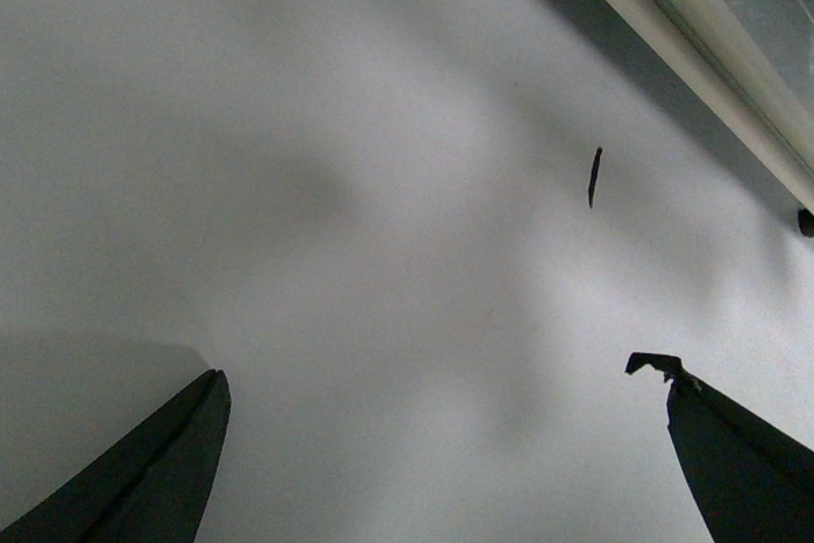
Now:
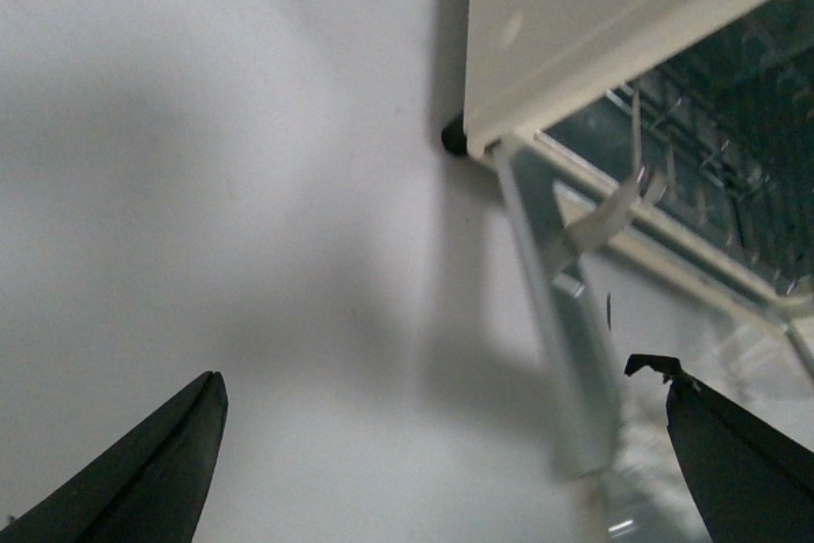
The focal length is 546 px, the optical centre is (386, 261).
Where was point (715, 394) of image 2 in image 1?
on the gripper
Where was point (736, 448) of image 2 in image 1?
on the gripper
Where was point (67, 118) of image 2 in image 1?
out of view
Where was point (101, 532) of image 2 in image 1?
on the gripper
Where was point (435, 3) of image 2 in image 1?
out of view
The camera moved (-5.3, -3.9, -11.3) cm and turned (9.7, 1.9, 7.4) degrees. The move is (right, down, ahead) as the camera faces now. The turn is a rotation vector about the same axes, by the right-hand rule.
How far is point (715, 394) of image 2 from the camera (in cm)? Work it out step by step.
Same point in image 1: it moves with the camera, so can't triangulate
Estimated depth ≈ 9.0 cm
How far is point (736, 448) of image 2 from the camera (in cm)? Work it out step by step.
Same point in image 1: it moves with the camera, so can't triangulate
Estimated depth ≈ 8.2 cm
